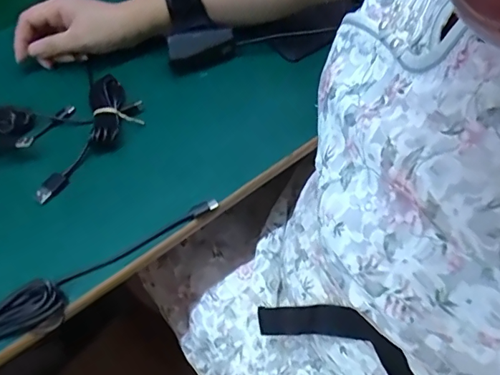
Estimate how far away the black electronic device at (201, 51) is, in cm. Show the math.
Endpoints: (168, 56), (234, 41)
Real size ≈ 7.0 cm
Size in the image = √((234 - 168)² + (56 - 41)²) = 68 px
Focal length ≈ 470 px
Distance = focal length · real size / size in the image = 470 · 7.0 / 68 = 48.4 cm
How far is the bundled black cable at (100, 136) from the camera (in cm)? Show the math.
Endpoints: (90, 67), (36, 200)
Real size ≈ 13.5 cm
Size in the image = √((90 - 36)² + (200 - 67)²) = 144 px
Distance = focal length · real size / size in the image = 470 · 13.5 / 144 = 44.1 cm
